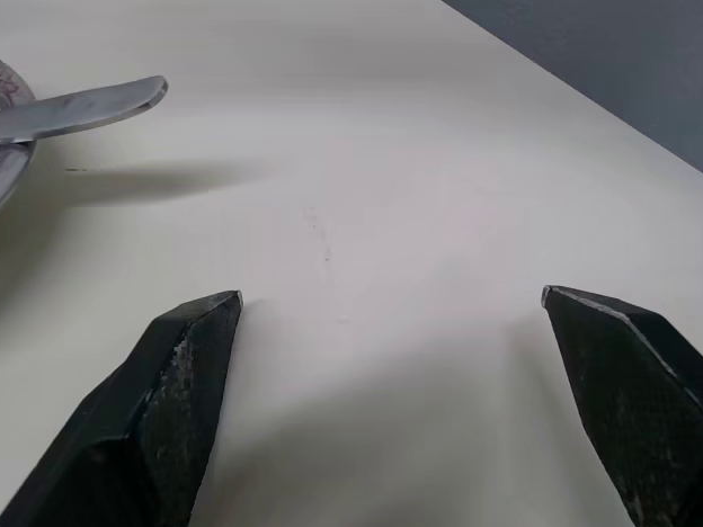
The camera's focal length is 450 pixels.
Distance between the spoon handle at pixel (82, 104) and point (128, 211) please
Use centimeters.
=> Roughly 3.0 cm.
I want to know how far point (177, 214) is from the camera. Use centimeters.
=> 12.9 cm from the camera.
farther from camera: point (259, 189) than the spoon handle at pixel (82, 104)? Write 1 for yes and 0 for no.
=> 1
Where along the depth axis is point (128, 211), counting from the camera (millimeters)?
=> About 127 mm from the camera.
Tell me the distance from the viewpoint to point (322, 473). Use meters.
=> About 0.087 m.
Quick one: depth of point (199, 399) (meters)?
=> The depth is 0.075 m.
